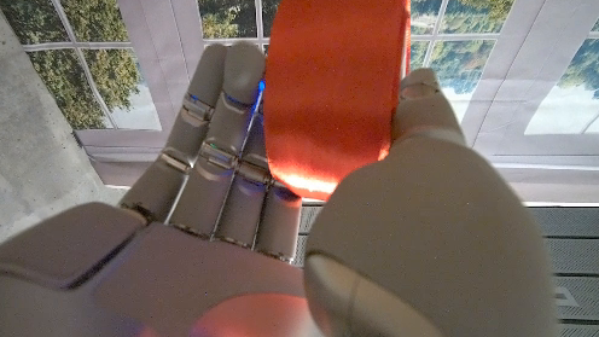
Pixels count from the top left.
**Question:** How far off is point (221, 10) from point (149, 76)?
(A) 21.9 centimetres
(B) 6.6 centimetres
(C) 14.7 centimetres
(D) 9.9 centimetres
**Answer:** (A) 21.9 centimetres

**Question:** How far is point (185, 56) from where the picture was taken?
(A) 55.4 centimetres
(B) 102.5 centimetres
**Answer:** (A) 55.4 centimetres

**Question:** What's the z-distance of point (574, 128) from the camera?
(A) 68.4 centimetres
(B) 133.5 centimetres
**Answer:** (A) 68.4 centimetres

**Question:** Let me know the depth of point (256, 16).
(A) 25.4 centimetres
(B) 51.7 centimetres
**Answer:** (B) 51.7 centimetres

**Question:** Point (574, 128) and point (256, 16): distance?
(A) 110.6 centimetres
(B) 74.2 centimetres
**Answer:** (B) 74.2 centimetres

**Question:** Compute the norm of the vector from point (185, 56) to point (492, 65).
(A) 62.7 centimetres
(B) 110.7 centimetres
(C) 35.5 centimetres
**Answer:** (A) 62.7 centimetres

